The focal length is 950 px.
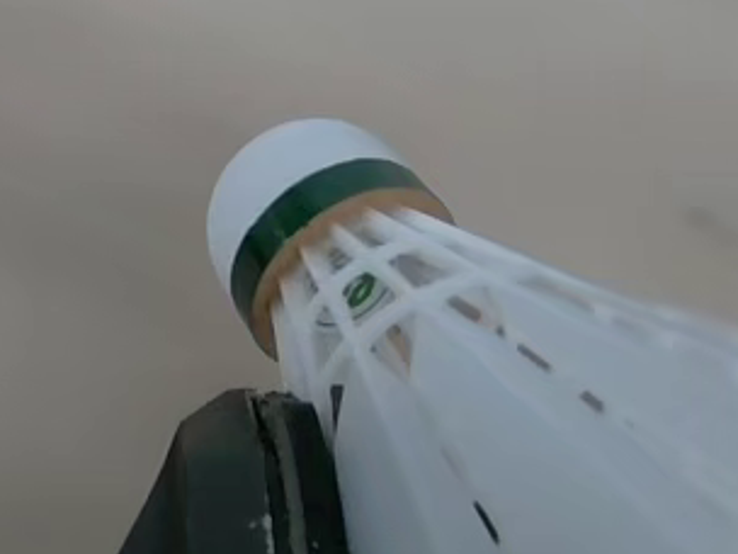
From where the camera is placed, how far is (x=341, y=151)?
10.0cm

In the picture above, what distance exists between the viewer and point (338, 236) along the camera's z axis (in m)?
0.095

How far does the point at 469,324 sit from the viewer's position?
9.0 cm

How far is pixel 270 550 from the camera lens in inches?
2.44

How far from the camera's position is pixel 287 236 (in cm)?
9.5

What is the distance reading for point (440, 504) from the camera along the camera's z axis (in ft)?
0.222

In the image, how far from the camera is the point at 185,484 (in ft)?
0.220
